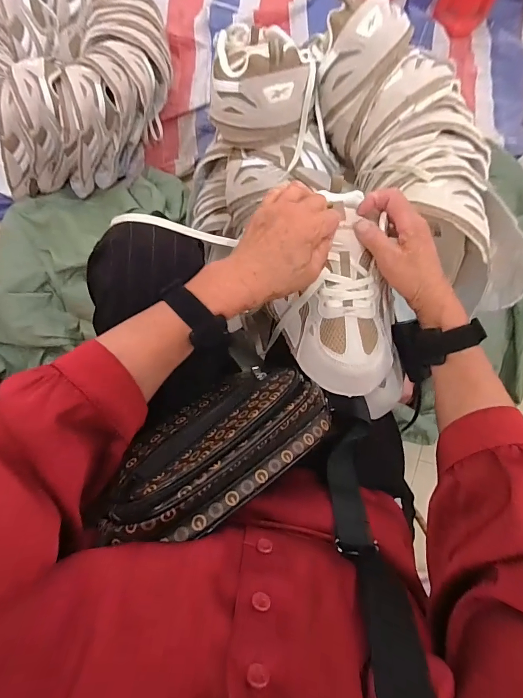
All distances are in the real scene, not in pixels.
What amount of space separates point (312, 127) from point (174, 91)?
53.5cm

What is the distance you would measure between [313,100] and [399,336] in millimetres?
344

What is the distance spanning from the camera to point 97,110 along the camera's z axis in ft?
2.30

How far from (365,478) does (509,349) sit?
1.859 ft

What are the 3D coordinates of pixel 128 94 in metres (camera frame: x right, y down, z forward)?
(-0.255, -0.489, 0.704)

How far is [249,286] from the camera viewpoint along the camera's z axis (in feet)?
1.04

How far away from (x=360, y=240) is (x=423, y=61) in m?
0.28

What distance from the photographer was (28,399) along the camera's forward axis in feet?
0.89

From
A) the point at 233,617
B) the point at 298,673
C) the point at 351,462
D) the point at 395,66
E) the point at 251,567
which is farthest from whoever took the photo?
the point at 395,66

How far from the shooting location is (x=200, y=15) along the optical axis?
2.848 feet

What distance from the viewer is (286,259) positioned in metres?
0.32

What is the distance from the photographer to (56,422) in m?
0.27

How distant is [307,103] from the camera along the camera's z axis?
48.1 centimetres

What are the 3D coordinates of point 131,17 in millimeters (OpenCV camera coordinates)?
(-249, -636, 704)

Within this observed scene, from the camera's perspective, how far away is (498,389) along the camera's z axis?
335mm

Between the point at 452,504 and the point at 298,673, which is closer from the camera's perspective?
the point at 298,673

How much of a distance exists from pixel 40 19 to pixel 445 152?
2.800 ft

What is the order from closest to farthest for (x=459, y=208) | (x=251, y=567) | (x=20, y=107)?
(x=251, y=567) → (x=459, y=208) → (x=20, y=107)

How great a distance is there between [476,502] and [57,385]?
1.161ft

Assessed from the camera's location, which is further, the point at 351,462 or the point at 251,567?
the point at 351,462

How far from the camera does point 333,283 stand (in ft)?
1.28

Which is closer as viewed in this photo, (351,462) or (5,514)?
(5,514)

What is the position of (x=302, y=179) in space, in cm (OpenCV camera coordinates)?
(5.9, -24.4, 52.8)
